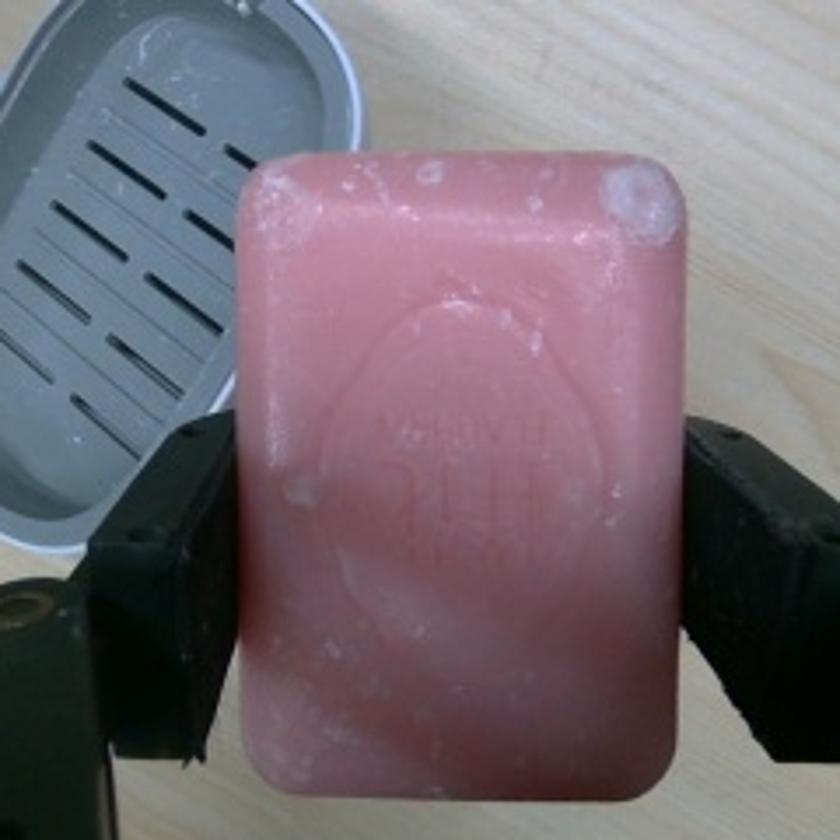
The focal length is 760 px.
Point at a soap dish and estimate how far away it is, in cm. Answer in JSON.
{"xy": [15, 320], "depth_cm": 17.8}
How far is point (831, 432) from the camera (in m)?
0.20
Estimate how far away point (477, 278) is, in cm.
7.8
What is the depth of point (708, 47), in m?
0.19
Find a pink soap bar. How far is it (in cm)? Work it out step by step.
Location: (463, 278)
Opposite edges: (462, 155), (462, 796)
Apparent size = 796 − 155 = 641 px
True size ≈ 6.9 cm
Depth = focal length × true size ÷ apparent size = 760 × 6.9 ÷ 641 = 8.2 cm
